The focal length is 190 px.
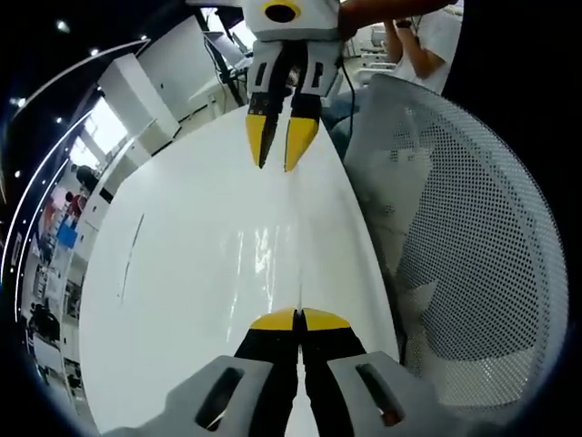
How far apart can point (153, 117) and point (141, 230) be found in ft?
12.11

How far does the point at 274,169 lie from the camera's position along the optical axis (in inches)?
14.53

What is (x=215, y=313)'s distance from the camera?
0.24m

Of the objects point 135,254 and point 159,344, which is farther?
point 135,254

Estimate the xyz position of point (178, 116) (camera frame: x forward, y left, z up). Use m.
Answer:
(3.597, 2.900, 2.513)

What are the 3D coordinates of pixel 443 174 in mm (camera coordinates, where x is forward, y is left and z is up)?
(155, -153, 47)

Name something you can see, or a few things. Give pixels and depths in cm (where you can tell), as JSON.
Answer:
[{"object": "grey mesh office chair", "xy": [473, 246]}, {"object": "glossy white table", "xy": [164, 273], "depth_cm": 31.1}, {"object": "long white table", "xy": [209, 264], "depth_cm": 29.2}, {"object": "clear plastic zip bag", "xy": [264, 249]}]

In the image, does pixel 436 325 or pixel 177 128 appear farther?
pixel 177 128

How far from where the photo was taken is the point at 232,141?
19.85 inches

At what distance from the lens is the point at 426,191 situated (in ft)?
0.59

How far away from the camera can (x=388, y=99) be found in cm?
20.0

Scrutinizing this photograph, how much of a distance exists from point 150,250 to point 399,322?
515mm

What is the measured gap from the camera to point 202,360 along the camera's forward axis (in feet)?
0.66

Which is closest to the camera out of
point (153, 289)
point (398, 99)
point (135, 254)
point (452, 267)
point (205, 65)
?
point (452, 267)

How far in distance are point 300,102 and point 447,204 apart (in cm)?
17.5

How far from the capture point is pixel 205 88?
1643 mm

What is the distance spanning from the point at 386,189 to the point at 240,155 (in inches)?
13.71

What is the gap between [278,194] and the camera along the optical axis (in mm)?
329
